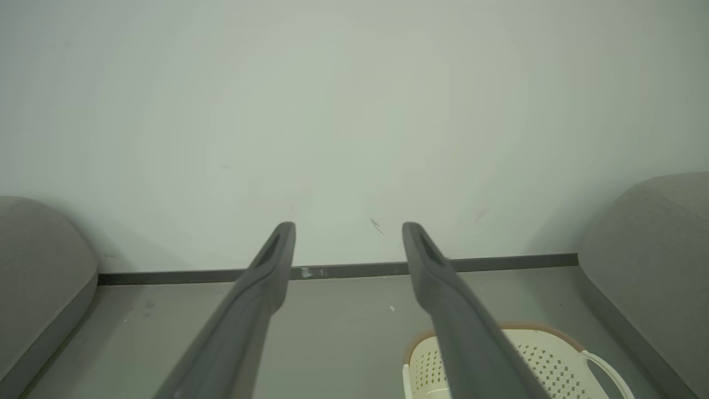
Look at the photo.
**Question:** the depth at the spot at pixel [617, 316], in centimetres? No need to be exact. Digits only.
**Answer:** 51

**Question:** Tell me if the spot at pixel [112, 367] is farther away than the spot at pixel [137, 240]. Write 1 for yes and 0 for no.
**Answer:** 0

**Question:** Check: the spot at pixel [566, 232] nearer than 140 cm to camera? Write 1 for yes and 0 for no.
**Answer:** 1

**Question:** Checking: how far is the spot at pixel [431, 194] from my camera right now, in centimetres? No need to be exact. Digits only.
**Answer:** 64

